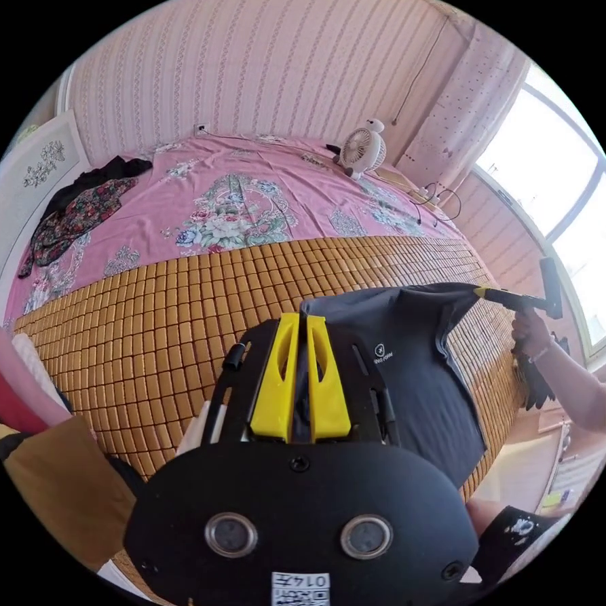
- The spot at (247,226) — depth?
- 46 centimeters
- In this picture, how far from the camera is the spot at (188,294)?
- 33 centimeters
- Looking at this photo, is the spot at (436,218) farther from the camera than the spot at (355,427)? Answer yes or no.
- yes
